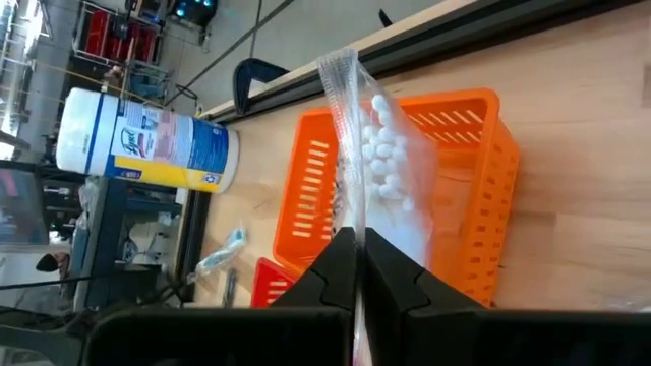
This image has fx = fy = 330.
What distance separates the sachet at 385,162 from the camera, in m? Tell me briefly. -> From the lens, the sachet at 385,162 is about 0.126 m away.
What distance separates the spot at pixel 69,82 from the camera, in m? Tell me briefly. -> From the lens, the spot at pixel 69,82 is about 4.372 m away.
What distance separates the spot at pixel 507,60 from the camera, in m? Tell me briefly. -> From the lens, the spot at pixel 507,60 is about 0.182 m away.
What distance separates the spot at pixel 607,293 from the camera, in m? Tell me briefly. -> From the lens, the spot at pixel 607,293 is about 0.134 m away.
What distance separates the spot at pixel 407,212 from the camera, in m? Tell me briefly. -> From the lens, the spot at pixel 407,212 is about 0.131 m away.
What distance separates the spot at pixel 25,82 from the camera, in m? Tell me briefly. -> From the lens, the spot at pixel 25,82 is about 4.134 m away.
